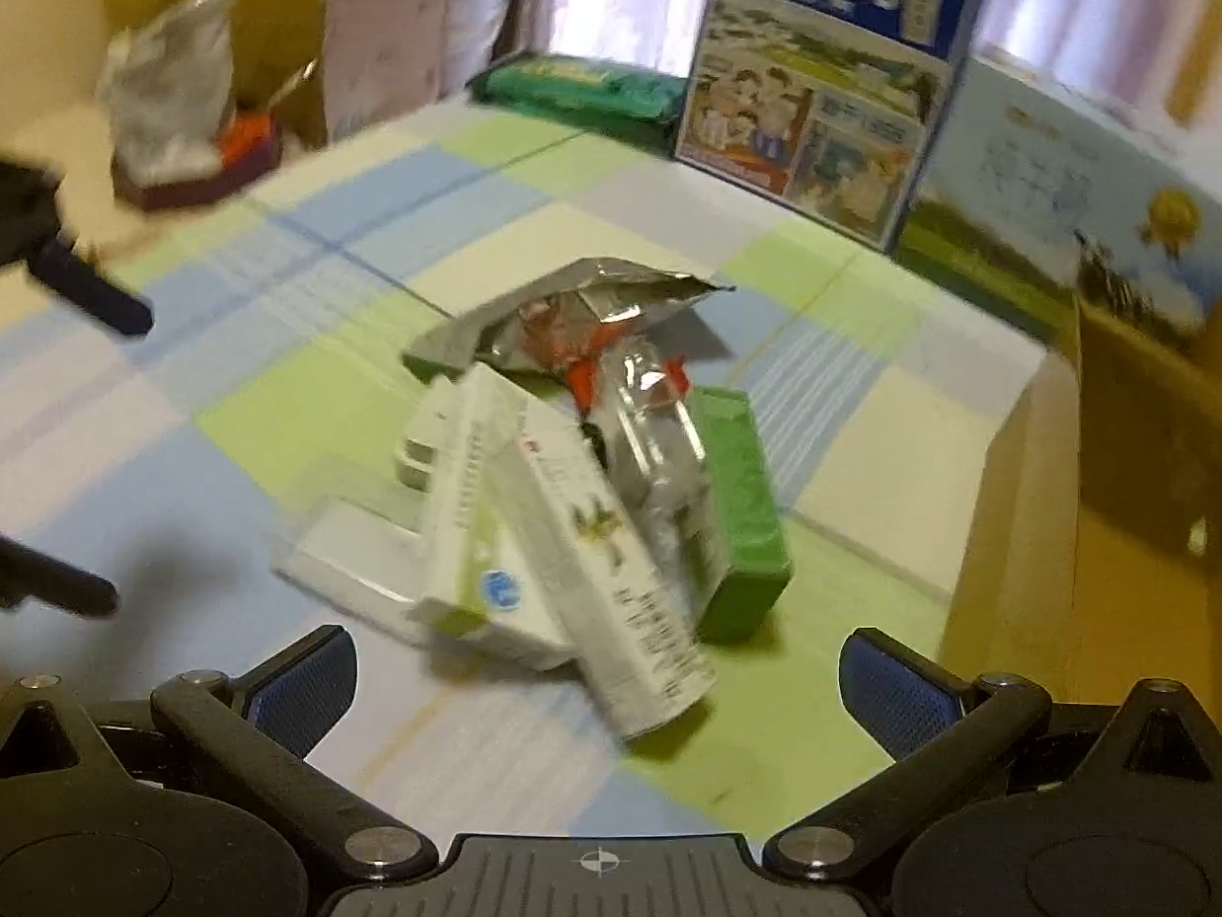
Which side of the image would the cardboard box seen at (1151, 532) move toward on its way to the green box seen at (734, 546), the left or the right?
Left.
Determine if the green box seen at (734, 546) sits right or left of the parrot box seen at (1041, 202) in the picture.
Left.
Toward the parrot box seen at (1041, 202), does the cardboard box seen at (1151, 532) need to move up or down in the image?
Up.
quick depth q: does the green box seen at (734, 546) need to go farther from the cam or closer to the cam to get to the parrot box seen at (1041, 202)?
Farther.
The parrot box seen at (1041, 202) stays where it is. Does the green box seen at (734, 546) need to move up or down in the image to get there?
Up.
